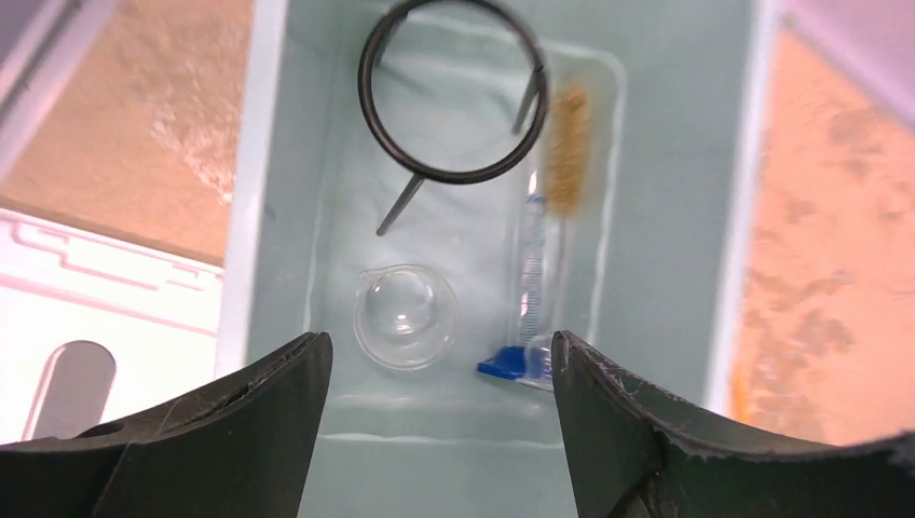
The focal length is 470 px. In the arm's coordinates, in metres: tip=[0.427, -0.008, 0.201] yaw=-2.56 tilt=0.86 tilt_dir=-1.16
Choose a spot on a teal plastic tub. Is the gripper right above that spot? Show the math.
Teal plastic tub: at (439, 445)
Going straight down, the gripper lands at: (401, 303)
Gap right in the image: about 0.021 m
Gap up in the image: about -0.086 m
Image right, in the arm's axes = (cos(yaw), sin(yaw)) = (cos(-2.56), sin(-2.56)) = (-0.836, -0.549)
Image up, in the arm's axes = (-sin(yaw), cos(yaw)) = (0.549, -0.836)
Move = gap right * image right + gap up * image up = 0.021 * (-0.836, -0.549) + (-0.086) * (0.549, -0.836) = (-0.065, 0.060) m
New position = tip + move = (0.427, -0.008) + (-0.065, 0.060) = (0.362, 0.052) m
Length of the move = sqrt((-0.065)^2 + 0.060^2) = 0.088 m
Lined up (within 0.02 m)? 0.088 >= 0.02, so no
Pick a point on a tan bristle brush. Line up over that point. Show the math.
Tan bristle brush: at (570, 107)
Going straight down, the gripper lands at: (401, 303)
Gap right in the image: about 0.113 m
Gap up in the image: about 0.135 m
Image right, in the arm's axes = (cos(yaw), sin(yaw)) = (cos(-2.56), sin(-2.56)) = (-0.836, -0.549)
Image up, in the arm's axes = (-sin(yaw), cos(yaw)) = (0.549, -0.836)
Move = gap right * image right + gap up * image up = 0.113 * (-0.836, -0.549) + 0.135 * (0.549, -0.836) = (-0.020, -0.175) m
New position = tip + move = (0.427, -0.008) + (-0.020, -0.175) = (0.407, -0.183) m
Length of the move = sqrt((-0.020)^2 + (-0.175)^2) = 0.176 m
Lined up already (within 0.02 m)? 0.176 >= 0.02, so no
